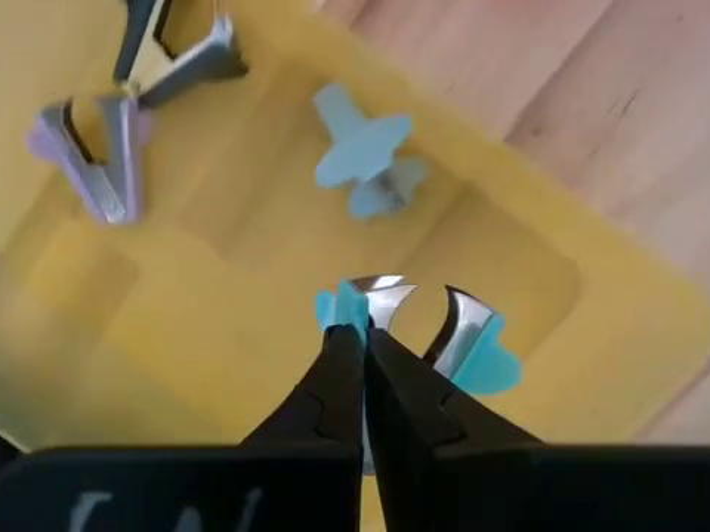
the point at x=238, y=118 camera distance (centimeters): 19.7
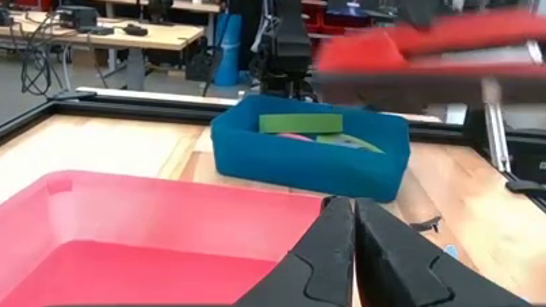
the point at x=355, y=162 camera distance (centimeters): 51.5
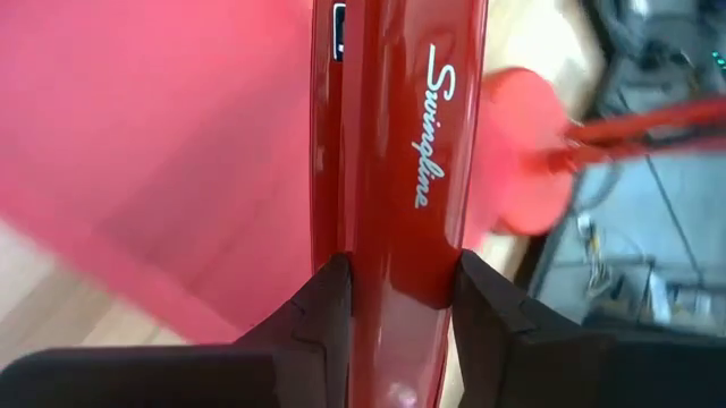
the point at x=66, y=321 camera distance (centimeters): 15.5
